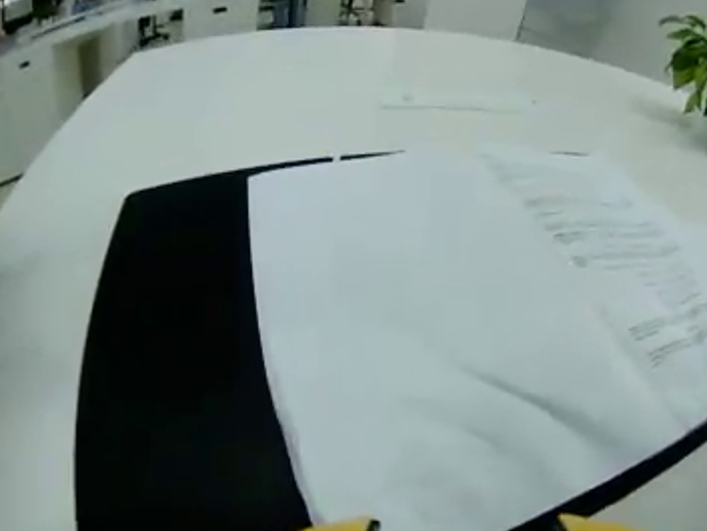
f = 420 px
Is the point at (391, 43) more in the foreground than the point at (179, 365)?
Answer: no
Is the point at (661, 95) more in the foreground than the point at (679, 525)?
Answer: no
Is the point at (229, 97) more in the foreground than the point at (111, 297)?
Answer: no
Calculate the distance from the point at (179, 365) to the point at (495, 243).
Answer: 206 millimetres
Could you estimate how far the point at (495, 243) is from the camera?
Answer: 267 millimetres
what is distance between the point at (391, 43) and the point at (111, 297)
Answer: 758 millimetres
